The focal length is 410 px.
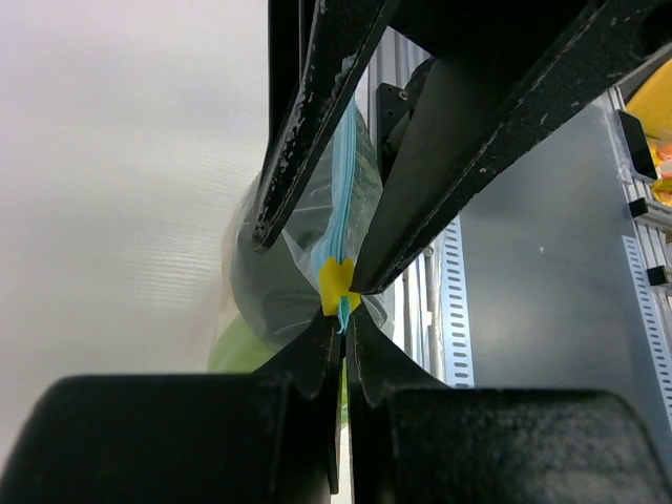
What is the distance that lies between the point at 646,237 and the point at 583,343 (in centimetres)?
29.8

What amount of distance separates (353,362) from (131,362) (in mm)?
295

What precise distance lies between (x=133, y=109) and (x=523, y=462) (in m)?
0.446

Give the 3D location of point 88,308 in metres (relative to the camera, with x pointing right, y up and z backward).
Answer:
(-0.199, -0.044, -0.320)

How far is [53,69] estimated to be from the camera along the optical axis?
37.0 cm

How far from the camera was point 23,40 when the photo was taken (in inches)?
14.46

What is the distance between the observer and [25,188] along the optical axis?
329mm

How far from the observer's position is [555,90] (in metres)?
0.079

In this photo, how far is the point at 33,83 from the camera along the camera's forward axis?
35.8 centimetres

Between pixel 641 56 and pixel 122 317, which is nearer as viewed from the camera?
pixel 641 56

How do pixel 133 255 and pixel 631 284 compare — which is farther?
pixel 631 284

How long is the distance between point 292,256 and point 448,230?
1.281ft

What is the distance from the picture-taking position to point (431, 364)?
0.435m

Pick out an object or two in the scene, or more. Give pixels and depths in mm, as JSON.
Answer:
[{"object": "yellow slider", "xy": [336, 281], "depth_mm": 123}]

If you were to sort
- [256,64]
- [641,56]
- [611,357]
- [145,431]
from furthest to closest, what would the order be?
[611,357], [256,64], [641,56], [145,431]

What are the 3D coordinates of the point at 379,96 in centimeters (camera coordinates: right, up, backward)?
(4.9, 20.2, -52.9)

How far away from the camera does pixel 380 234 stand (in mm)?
114

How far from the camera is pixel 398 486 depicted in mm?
31
